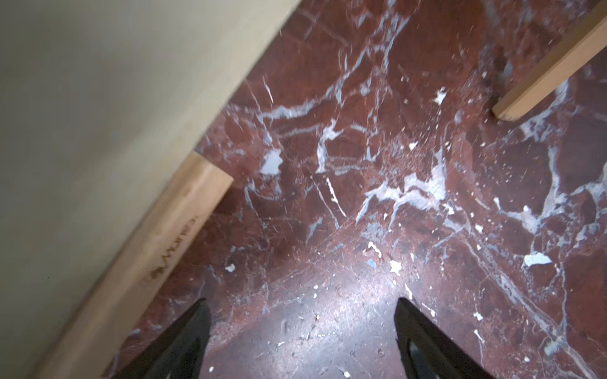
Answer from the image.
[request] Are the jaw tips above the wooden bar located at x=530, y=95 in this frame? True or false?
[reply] false
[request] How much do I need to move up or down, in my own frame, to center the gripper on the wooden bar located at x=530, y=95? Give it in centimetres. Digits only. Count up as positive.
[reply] 7.4
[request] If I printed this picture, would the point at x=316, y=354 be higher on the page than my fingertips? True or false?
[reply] false
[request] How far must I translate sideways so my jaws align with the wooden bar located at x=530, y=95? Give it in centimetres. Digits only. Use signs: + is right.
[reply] 18.1
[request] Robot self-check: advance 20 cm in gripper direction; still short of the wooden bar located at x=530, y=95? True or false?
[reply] false
